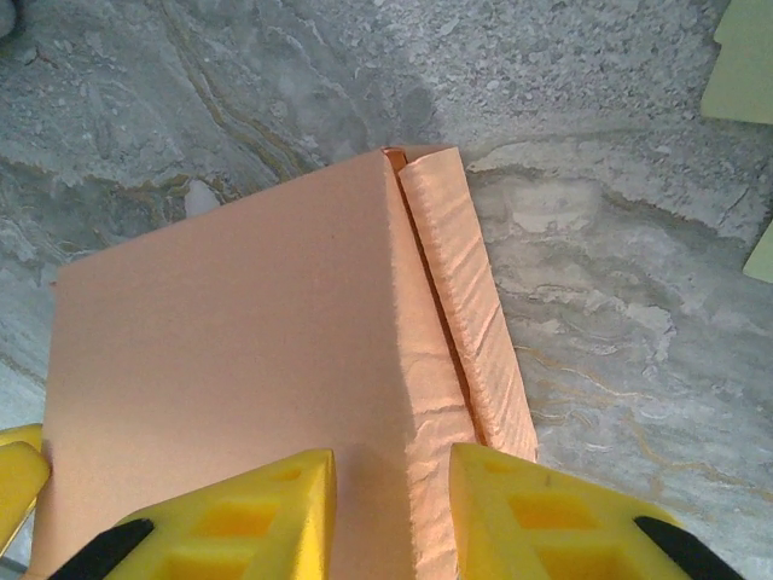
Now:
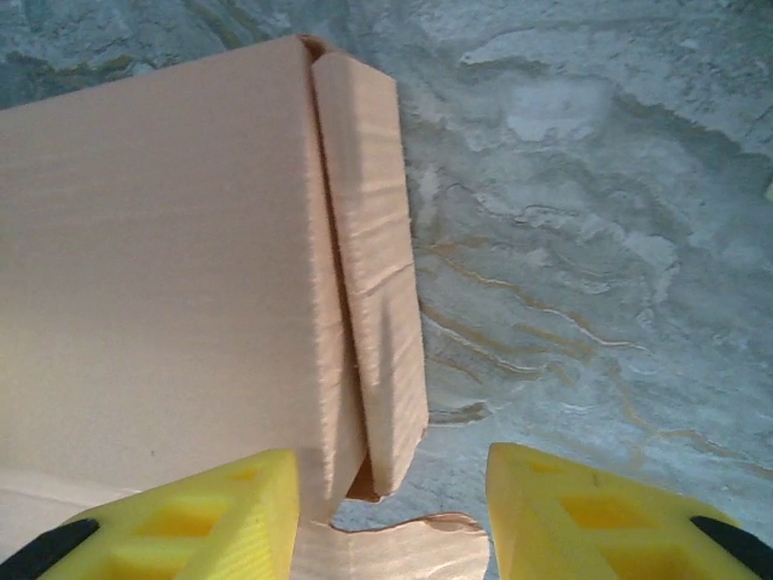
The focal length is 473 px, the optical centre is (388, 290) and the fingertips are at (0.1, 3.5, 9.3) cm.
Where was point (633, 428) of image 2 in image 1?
[650, 462]
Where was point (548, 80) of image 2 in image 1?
[545, 182]
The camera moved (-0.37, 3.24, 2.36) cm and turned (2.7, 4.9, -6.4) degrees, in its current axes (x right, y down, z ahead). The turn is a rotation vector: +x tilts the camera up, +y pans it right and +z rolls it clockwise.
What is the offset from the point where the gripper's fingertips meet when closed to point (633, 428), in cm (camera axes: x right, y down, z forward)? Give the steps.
Same point in image 1: (650, 462)
Lens distortion: small
With the camera's turn undone = (650, 462) rotated by (-2.7, -4.9, 6.4) degrees = (583, 506)
Disparity in y = 506 − 428 = 78 px
Pixels from centre = 506 − 290 = 216 px
Depth = (focal length × move down − pixels from centre × move ahead) ÷ disparity = (473 × 3.24 − 216 × 2.36) ÷ 78 = (1532.52 − 509.76) ÷ 78 = 1022.76 ÷ 78 = 13.1 cm
Right of the camera = (x − centre x) × depth ÷ focal length = (633 − 388) × 13.1 ÷ 473 = 6.8 cm
Down from the camera = (y − centre y) × depth ÷ focal length = (428 − 290) × 13.1 ÷ 473 = 3.8 cm
From the fingertips = (right, down, depth) − fingertips = (6.8, 3.8, 13.1) − (0.1, 3.5, 9.3) = (6.7, 0.3, 3.8) cm
Between the fingers? no
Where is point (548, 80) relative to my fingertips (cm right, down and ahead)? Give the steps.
Same point in image 1: (545, 182)
Lens distortion: small
With the camera's turn undone = (545, 182) rotated by (-2.7, -4.9, 6.4) degrees = (510, 223)
Disparity in y = 223 − 80 = 143 px
Pixels from centre = 223 − 290 = -67 px
Depth = (focal length × move down − pixels from centre × move ahead) ÷ disparity = (473 × 3.24 − (-67) × 2.36) ÷ 143 = (1532.52 − (-158.12)) ÷ 143 = 1690.64 ÷ 143 = 11.8 cm
Right of the camera = (x − centre x) × depth ÷ focal length = (548 − 388) × 11.8 ÷ 473 = 4.0 cm
Down from the camera = (y − centre y) × depth ÷ focal length = (80 − 290) × 11.8 ÷ 473 = -5.2 cm
From the fingertips = (right, down, depth) − fingertips = (4.0, -5.2, 11.8) − (0.1, 3.5, 9.3) = (3.9, -8.7, 2.5) cm
Between the fingers? no
